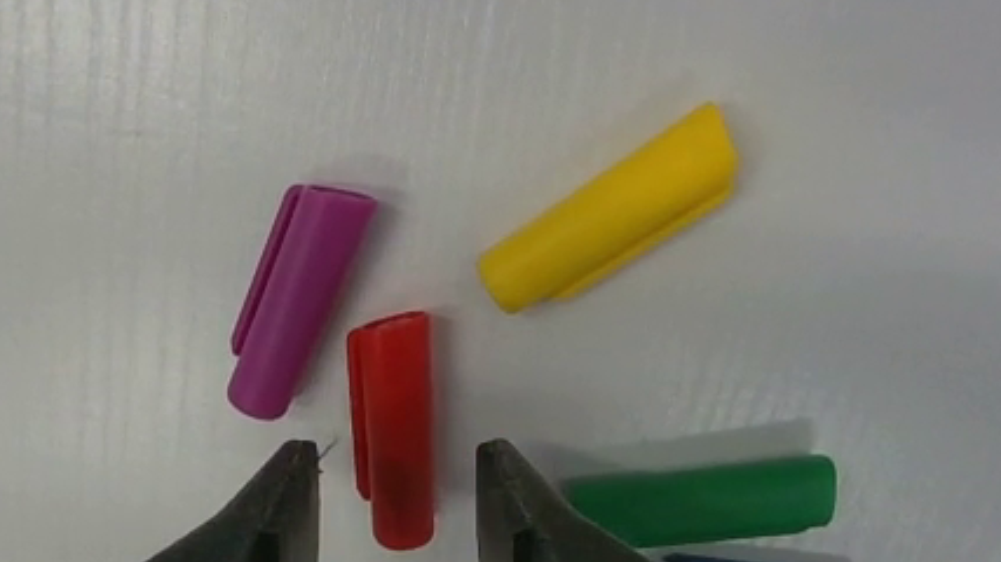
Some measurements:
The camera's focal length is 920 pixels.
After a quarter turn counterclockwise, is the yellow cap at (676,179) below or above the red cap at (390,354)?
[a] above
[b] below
a

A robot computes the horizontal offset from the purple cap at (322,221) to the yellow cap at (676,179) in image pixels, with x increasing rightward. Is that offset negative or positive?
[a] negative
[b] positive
b

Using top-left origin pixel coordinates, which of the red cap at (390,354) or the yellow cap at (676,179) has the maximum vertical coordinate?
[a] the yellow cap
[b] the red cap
b

